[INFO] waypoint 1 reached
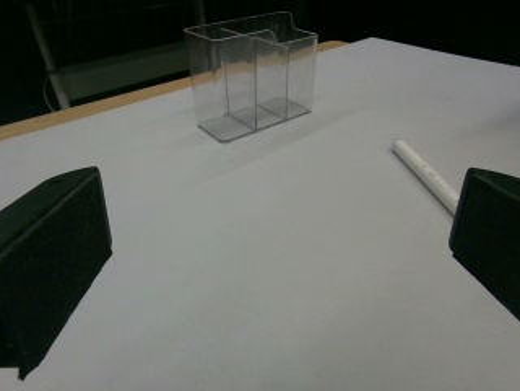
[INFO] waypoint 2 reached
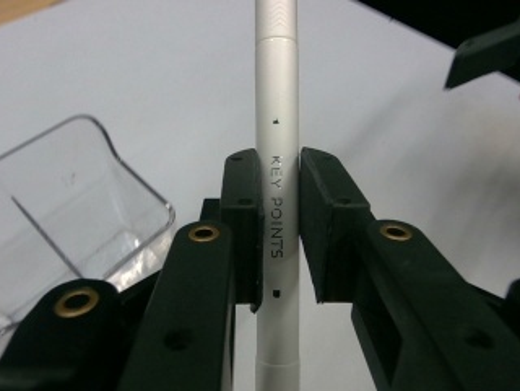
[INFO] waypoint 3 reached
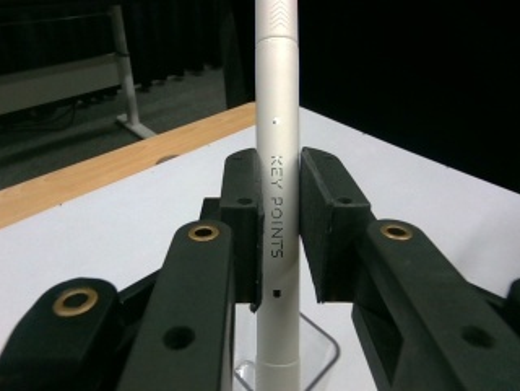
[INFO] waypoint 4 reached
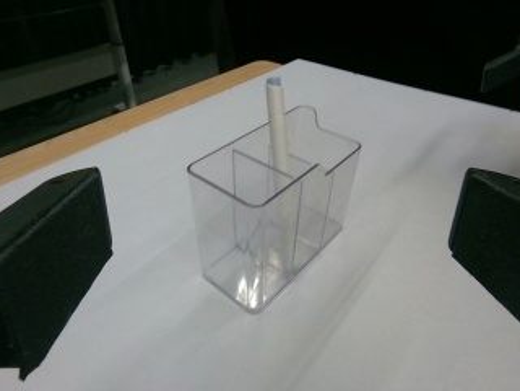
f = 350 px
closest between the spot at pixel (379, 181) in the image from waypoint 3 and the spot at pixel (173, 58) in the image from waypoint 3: the spot at pixel (379, 181) in the image from waypoint 3
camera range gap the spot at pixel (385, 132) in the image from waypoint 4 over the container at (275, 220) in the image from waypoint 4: 26.4 centimetres
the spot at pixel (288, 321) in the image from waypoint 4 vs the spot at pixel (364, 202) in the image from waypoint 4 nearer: the spot at pixel (288, 321) in the image from waypoint 4
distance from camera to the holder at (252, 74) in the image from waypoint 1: 34.7 centimetres
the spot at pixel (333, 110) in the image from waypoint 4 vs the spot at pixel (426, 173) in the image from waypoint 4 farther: the spot at pixel (333, 110) in the image from waypoint 4
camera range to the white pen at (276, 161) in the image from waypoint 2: 9.7 centimetres
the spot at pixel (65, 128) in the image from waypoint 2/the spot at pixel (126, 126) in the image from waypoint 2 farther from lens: the spot at pixel (126, 126) in the image from waypoint 2
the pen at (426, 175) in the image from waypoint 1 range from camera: 29.2 centimetres
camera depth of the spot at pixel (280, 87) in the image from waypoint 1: 37.7 centimetres
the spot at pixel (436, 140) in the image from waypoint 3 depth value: 75.0 centimetres
